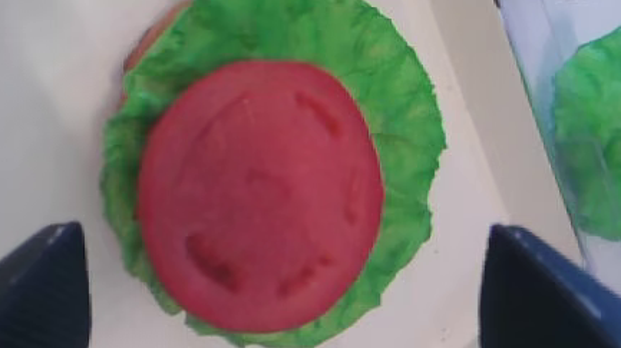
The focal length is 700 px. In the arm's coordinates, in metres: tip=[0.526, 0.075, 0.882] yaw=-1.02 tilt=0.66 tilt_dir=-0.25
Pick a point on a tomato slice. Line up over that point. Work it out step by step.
Tomato slice: at (261, 192)
Going straight down, the gripper lands at: (166, 218)
Offset right in the image ≈ 0.022 m
Offset up in the image ≈ 0.005 m
Image right, in the arm's axes = (cos(yaw), sin(yaw)) = (cos(-1.02), sin(-1.02)) = (0.523, -0.852)
Image up, in the arm's axes = (-sin(yaw), cos(yaw)) = (0.852, 0.523)
Move = offset right × image right + offset up × image up = 0.022 × (0.523, -0.852) + 0.005 × (0.852, 0.523) = (0.016, -0.016) m
Target = tip + move = (0.526, 0.075) + (0.016, -0.016) = (0.542, 0.059) m
Length of the move = √(0.016² + (-0.016)²) = 0.023 m
Already lined up (within 0.02 m)? 0.023 ≥ 0.02, so no
